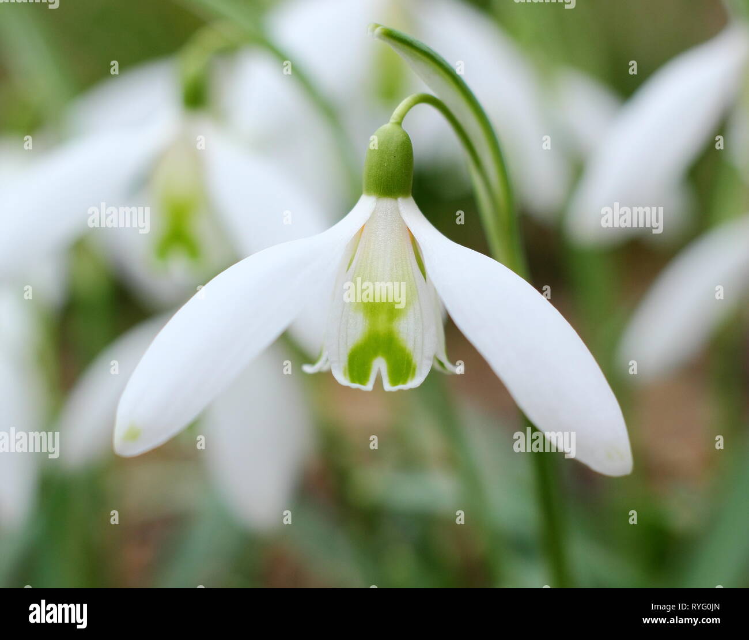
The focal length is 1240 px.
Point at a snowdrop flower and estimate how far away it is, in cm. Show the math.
Location: (377, 324)
Endpoints: (174, 316), (571, 327)
Apparent size = sqrt((571 - 174)^2 + (327 - 316)^2) = 397 px
Physical size ≈ 2.6 cm
Distance = focal length * physical size / apparent size = 1240 * 2.6 / 397 = 8.1 cm
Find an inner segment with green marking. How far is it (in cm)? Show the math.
Location: (384, 304)
Endpoints: (385, 386), (386, 199)
Apparent size = sqrt((386 - 385)^2 + (386 - 199)^2) = 187 px
Physical size ≈ 1.3 cm
Distance = focal length * physical size / apparent size = 1240 * 1.3 / 187 = 8.6 cm
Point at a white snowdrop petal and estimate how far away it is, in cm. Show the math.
Location: (526, 346)
Endpoints: (400, 200), (629, 470)
Apparent size = sqrt((629 - 400)^2 + (470 - 200)^2) = 354 px
Physical size ≈ 2.3 cm
Distance = focal length * physical size / apparent size = 1240 * 2.3 / 354 = 8.1 cm
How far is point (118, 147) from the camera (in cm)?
10.9
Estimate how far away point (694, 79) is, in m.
0.125
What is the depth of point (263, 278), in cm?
8.2
